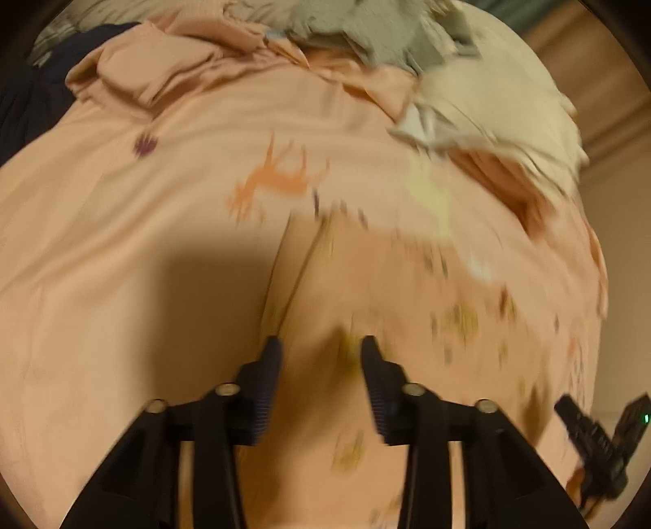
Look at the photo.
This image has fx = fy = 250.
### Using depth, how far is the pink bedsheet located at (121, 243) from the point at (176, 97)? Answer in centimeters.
14.1 cm.

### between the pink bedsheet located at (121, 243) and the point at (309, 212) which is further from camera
The point at (309, 212).

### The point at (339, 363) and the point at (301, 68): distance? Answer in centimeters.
32.3 cm.

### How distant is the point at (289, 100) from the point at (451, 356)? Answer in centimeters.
28.4 cm.

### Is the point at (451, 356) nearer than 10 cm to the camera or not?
Nope.

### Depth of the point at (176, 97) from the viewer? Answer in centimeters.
14.9 cm.

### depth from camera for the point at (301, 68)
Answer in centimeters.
22.7 cm.

